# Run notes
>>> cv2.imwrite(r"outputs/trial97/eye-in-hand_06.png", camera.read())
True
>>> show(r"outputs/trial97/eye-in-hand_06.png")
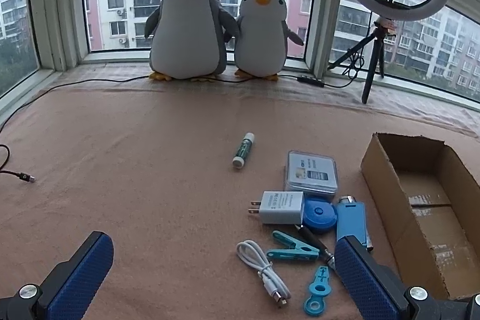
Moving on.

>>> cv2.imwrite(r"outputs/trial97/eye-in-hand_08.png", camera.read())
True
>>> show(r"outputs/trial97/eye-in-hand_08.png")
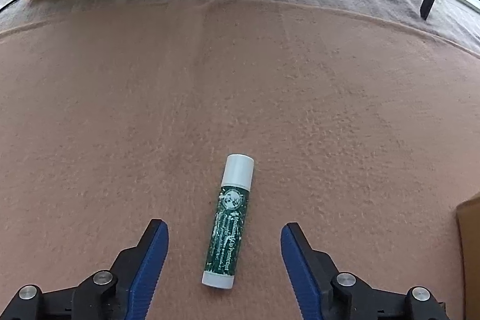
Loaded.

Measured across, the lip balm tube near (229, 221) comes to 15 mm.
